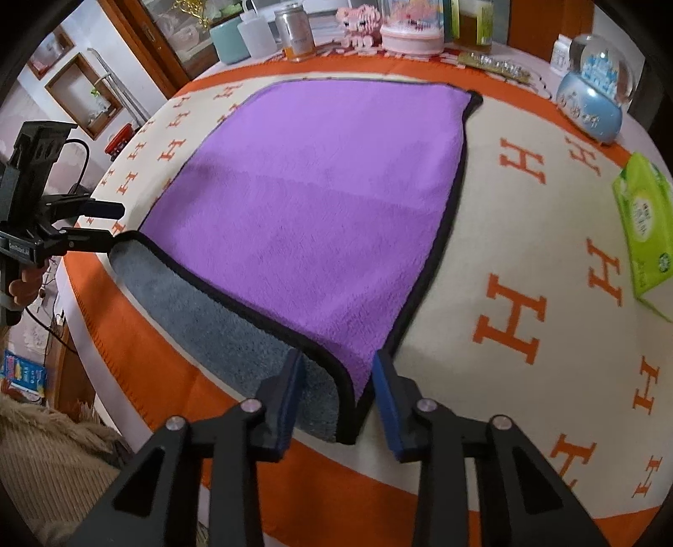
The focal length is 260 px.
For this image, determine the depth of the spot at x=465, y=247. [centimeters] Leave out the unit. 15.1
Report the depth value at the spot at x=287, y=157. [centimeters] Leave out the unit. 20.4
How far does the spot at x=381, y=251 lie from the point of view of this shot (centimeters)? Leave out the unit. 15.6
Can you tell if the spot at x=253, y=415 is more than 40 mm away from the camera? yes
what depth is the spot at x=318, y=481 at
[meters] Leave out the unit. 0.122
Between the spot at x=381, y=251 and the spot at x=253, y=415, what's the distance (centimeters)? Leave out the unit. 11.9
